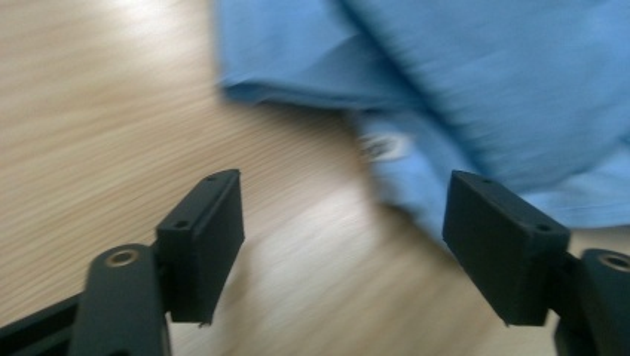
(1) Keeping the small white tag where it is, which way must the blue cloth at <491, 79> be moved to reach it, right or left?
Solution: left
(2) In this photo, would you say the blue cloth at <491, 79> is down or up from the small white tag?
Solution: up
